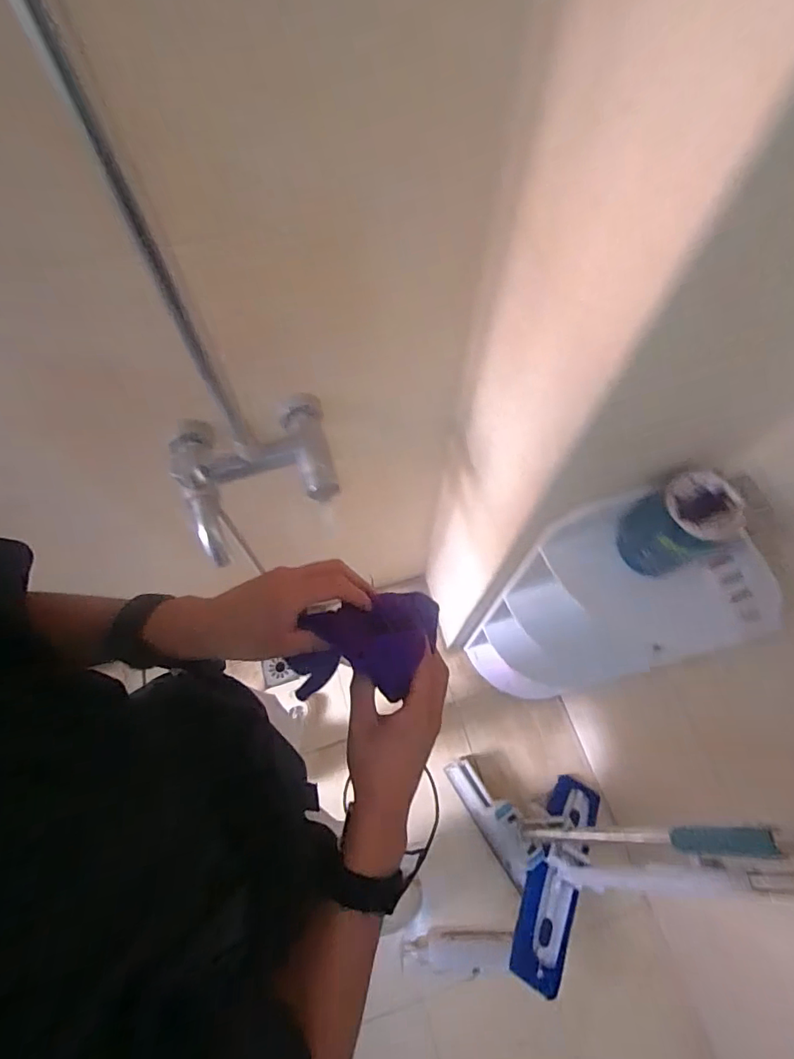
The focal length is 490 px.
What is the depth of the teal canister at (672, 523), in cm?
62.1
